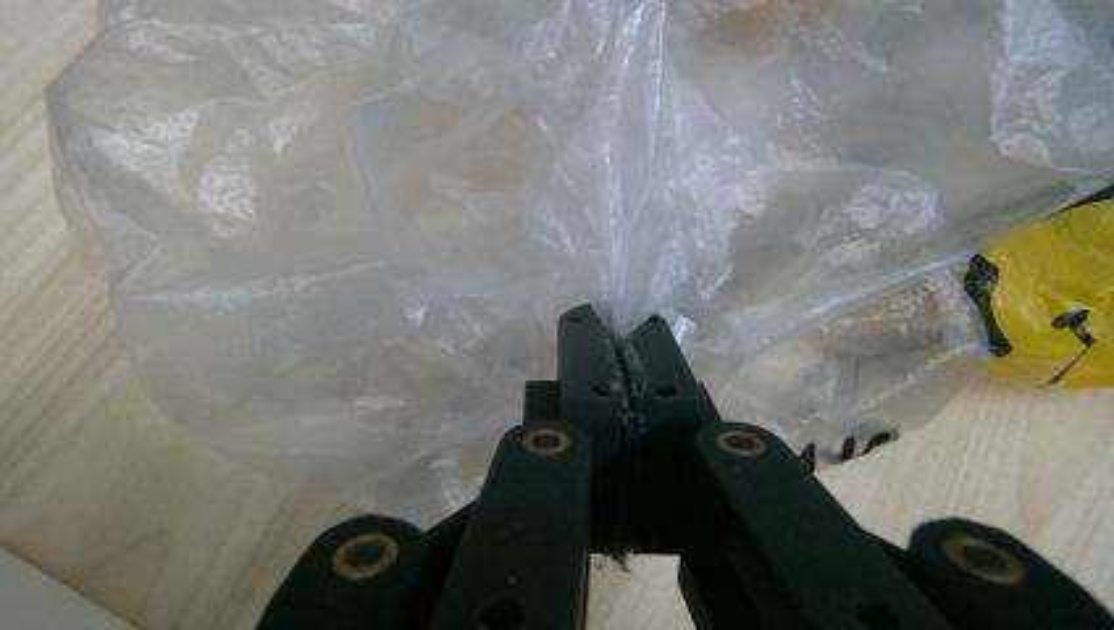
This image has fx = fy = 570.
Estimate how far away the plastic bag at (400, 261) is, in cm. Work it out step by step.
Real size: about 16.1 cm
Edges: (90, 261), (960, 261)
Size in pixels = 960 - 90 = 870 px
Distance = focal length * real size / size in pixels = 570 * 16.1 / 870 = 10.5 cm
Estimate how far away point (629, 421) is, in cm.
8.0
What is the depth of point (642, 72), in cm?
11.6
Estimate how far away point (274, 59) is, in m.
0.114
